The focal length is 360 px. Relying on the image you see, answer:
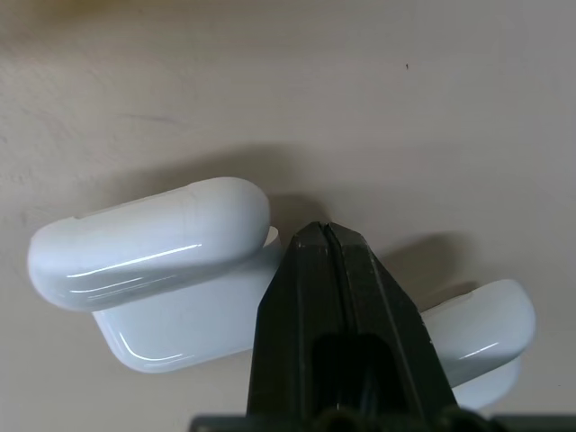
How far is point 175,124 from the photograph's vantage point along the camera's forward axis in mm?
89

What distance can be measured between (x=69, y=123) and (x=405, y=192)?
0.091m

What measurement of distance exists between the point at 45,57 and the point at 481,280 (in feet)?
0.448

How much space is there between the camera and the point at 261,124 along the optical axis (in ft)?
0.300

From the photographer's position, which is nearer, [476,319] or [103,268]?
[103,268]

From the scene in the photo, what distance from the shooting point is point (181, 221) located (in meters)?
0.066

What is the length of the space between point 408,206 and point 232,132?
0.054m

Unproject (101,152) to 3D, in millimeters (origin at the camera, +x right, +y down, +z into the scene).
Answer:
(-48, -17, 90)

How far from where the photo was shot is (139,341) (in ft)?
0.282

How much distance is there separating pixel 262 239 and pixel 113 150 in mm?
48

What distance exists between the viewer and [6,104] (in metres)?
0.084

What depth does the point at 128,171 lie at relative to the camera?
0.301ft

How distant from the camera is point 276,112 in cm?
9.1

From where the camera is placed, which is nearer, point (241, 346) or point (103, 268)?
point (103, 268)

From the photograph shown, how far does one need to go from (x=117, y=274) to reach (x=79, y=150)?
42 mm

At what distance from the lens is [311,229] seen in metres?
0.087

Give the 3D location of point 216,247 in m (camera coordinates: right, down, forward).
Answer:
(-0.013, 0.005, 0.067)

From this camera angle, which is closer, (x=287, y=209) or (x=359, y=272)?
(x=359, y=272)

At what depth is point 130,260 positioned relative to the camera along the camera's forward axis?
65 millimetres

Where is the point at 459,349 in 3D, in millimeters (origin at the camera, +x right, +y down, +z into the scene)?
(43, 33, 88)
